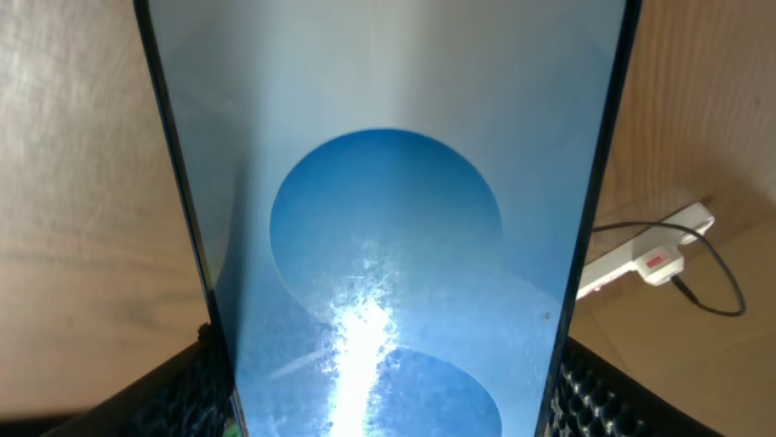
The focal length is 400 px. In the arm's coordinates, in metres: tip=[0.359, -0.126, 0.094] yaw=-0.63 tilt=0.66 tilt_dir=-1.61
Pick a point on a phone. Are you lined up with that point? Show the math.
Phone: at (389, 128)
Spot straight below the gripper: (387, 358)
Gap right in the picture ≈ 0.010 m
Gap up in the picture ≈ 0.048 m
Picture right, in the arm's axes = (cos(yaw), sin(yaw)) = (cos(-0.63), sin(-0.63)) = (0.808, -0.589)
Picture up, in the arm's axes = (-sin(yaw), cos(yaw)) = (0.589, 0.808)
Move = gap right × picture right + gap up × picture up = 0.010 × (0.808, -0.589) + 0.048 × (0.589, 0.808) = (0.036, 0.033) m
Target = tip + move = (0.359, -0.126) + (0.036, 0.033) = (0.395, -0.093) m
Distance to move = √(0.036² + 0.033²) = 0.049 m
Lined up (within 0.02 m)? 0.049 ≥ 0.02, so no
